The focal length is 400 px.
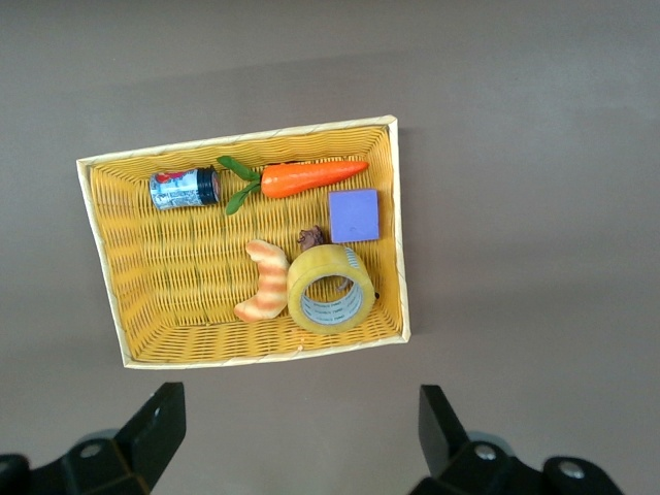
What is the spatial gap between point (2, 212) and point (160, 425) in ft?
1.978

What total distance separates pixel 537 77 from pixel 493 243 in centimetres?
22.9

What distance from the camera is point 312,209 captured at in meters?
0.556

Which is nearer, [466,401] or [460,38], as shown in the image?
[460,38]

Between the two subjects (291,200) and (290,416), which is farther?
(290,416)

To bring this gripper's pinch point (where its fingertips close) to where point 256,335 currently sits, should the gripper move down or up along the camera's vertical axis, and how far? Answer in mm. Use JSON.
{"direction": "down", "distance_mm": 62}

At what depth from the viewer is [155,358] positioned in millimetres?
544

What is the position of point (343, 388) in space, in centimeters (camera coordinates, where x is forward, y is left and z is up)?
(60.5, -1.7, -21.2)

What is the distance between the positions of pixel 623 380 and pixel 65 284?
84.5 centimetres

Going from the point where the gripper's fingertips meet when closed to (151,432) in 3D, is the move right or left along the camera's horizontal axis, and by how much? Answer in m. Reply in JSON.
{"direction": "left", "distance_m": 0.045}

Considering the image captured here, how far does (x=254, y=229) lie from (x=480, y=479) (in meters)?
0.495

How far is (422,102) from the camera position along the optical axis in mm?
532

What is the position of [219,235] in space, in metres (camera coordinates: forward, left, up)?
(0.561, 0.159, 0.019)

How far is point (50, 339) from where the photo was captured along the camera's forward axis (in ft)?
1.937

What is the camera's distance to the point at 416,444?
62.1cm

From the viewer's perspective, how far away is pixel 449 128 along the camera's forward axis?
0.538 metres

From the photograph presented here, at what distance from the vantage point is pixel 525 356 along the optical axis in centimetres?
59.6

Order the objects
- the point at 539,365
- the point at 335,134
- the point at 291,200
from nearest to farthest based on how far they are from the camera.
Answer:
the point at 335,134 < the point at 291,200 < the point at 539,365

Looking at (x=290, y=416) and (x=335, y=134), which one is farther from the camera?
(x=290, y=416)

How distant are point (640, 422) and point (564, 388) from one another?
13.6 centimetres

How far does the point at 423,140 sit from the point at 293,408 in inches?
17.27

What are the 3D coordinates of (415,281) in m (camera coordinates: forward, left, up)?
(0.575, -0.119, -0.046)

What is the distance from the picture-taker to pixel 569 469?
0.311ft

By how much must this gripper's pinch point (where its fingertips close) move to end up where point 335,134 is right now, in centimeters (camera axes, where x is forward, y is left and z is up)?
(32.6, -1.5, 20.0)

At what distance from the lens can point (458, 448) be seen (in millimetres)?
111

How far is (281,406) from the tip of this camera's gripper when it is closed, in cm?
48.7

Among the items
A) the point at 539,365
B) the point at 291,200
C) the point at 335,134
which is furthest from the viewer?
the point at 539,365
